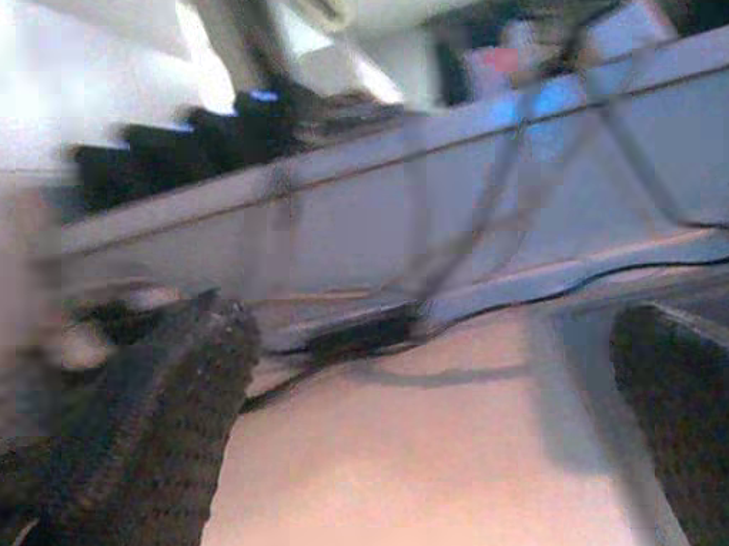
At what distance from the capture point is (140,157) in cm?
79.5

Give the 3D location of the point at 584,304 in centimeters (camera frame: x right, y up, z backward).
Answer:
(22.6, -3.3, -58.2)

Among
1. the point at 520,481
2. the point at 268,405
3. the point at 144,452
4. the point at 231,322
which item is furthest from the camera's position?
the point at 268,405

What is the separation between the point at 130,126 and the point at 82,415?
0.813 m

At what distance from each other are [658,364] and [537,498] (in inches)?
8.97

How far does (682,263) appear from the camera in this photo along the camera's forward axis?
608mm

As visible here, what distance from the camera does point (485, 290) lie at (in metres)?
0.659

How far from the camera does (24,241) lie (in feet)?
2.628

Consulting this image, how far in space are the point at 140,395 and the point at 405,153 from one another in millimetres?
603

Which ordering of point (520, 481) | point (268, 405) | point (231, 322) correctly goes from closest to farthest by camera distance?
point (231, 322)
point (520, 481)
point (268, 405)

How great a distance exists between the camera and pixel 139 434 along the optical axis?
6.5cm

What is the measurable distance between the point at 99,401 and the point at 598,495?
0.878 feet

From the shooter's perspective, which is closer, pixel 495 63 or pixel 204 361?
pixel 204 361

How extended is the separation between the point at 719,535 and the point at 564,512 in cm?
21.9

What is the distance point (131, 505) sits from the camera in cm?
6.3

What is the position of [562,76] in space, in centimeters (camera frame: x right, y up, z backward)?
(21.0, 20.9, -60.0)

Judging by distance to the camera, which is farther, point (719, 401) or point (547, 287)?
point (547, 287)

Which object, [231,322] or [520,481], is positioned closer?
[231,322]

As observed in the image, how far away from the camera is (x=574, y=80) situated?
59.3 cm

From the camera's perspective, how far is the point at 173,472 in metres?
0.072

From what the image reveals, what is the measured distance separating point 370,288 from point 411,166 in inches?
5.96

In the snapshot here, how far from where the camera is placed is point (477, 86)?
68.9cm

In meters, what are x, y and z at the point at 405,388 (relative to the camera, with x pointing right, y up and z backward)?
(0.037, -0.104, -0.514)
